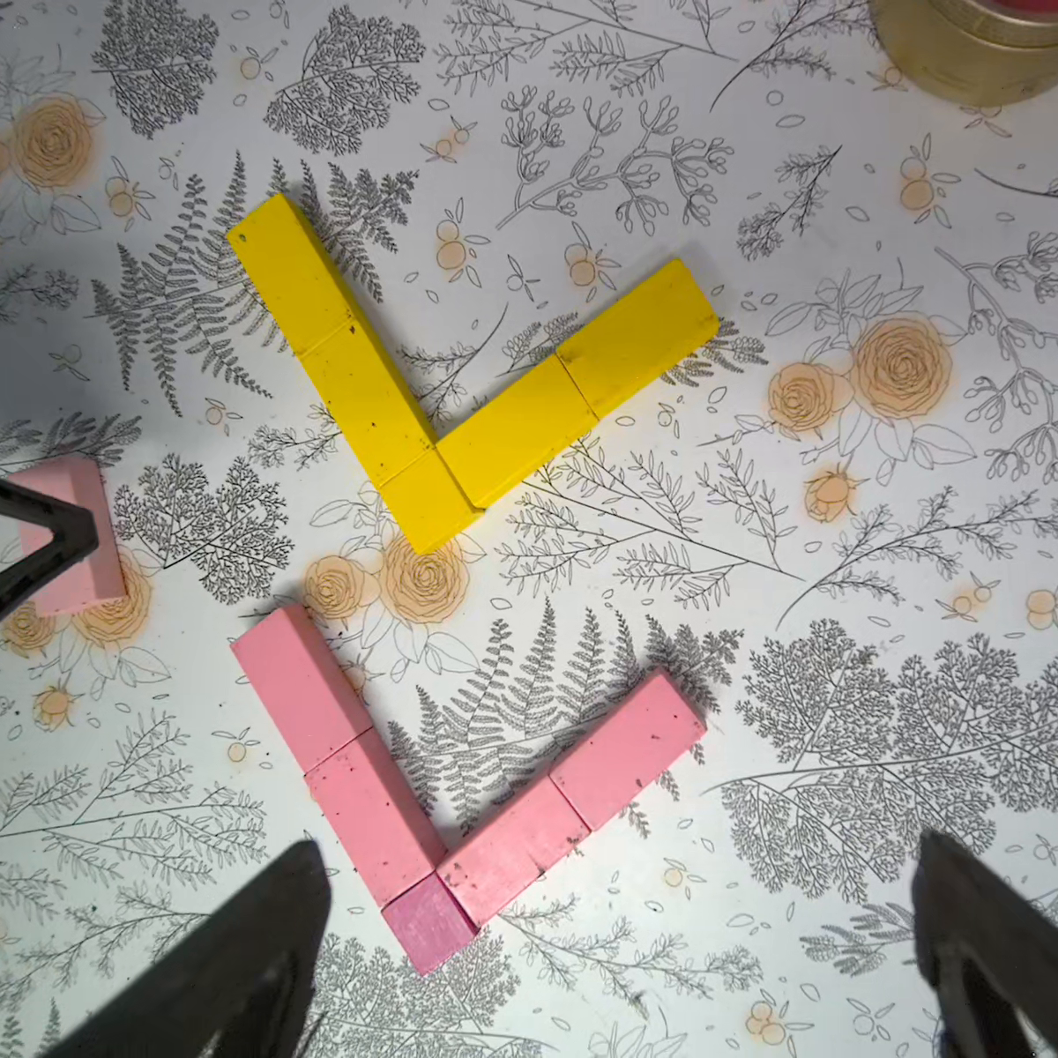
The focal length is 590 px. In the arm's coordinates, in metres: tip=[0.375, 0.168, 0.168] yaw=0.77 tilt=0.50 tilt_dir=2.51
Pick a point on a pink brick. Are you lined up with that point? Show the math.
Pink brick: at (656, 725)
Going straight down, the gripper lands at: (651, 680)
Offset right in the picture ~ 0.002 m
Offset up in the picture ~ -0.016 m
Picture right, in the arm's axes = (cos(yaw), sin(yaw)) = (cos(0.77), sin(0.77)) = (0.718, 0.696)
Picture up, in the arm's axes = (-sin(yaw), cos(yaw)) = (-0.696, 0.718)
Move = offset right * picture right + offset up * picture up = 0.002 * (0.718, 0.696) + (-0.016) * (-0.696, 0.718) = (0.013, -0.010) m
New position = tip + move = (0.375, 0.168) + (0.013, -0.010) = (0.388, 0.158) m
Distance to move = sqrt(0.013**2 + (-0.010)**2) = 0.016 m
Lined up (within 0.02 m)? 0.016 < 0.02, so yes
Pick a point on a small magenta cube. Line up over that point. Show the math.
Small magenta cube: at (427, 920)
Going straight down, the gripper lands at: (651, 680)
Offset right in the picture ~ -0.092 m
Offset up in the picture ~ -0.095 m
Picture right, in the arm's axes = (cos(yaw), sin(yaw)) = (cos(0.77), sin(0.77)) = (0.718, 0.696)
Picture up, in the arm's axes = (-sin(yaw), cos(yaw)) = (-0.696, 0.718)
Move = offset right * picture right + offset up * picture up = -0.092 * (0.718, 0.696) + (-0.095) * (-0.696, 0.718) = (0.000, -0.132) m
New position = tip + move = (0.375, 0.168) + (0.000, -0.132) = (0.375, 0.036) m
Distance to move = sqrt(0.000**2 + (-0.132)**2) = 0.132 m
Lined up before moving (within 0.02 m)? 0.132 >= 0.02, so no
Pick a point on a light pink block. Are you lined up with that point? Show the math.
Light pink block: at (303, 689)
Going straight down, the gripper lands at: (651, 680)
Offset right in the picture ~ -0.146 m
Offset up in the picture ~ -0.007 m
Picture right, in the arm's axes = (cos(yaw), sin(yaw)) = (cos(0.77), sin(0.77)) = (0.718, 0.696)
Picture up, in the arm's axes = (-sin(yaw), cos(yaw)) = (-0.696, 0.718)
Move = offset right * picture right + offset up * picture up = -0.146 * (0.718, 0.696) + (-0.007) * (-0.696, 0.718) = (-0.100, -0.107) m
New position = tip + move = (0.375, 0.168) + (-0.100, -0.107) = (0.275, 0.061) m
Distance to move = sqrt((-0.100)**2 + (-0.107)**2) = 0.146 m
Lined up (within 0.02 m)? 0.146 >= 0.02, so no
